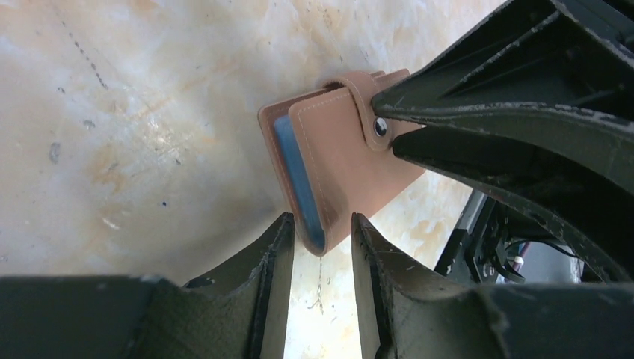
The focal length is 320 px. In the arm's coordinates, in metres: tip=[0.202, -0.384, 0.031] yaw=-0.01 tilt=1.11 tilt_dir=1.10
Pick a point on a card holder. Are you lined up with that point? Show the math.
Card holder: pixel (355, 175)
Where the gripper would land if lowered straight down: (322, 221)
Error right in the picture ~ 0.021 m
Error up in the picture ~ 0.022 m
Picture right, in the arm's axes = (cos(yaw), sin(yaw)) = (cos(-0.01), sin(-0.01)) = (1.000, -0.010)
Picture up, in the arm's axes = (-sin(yaw), cos(yaw)) = (0.010, 1.000)
Move = error right * picture right + error up * picture up = 0.021 * (1.000, -0.010) + 0.022 * (0.010, 1.000) = (0.021, 0.022) m
Target = tip + move = (0.202, -0.384) + (0.021, 0.022) = (0.223, -0.362) m
Distance to move = sqrt(0.021**2 + 0.022**2) = 0.030 m
Lined up (within 0.02 m)? 0.030 >= 0.02, so no
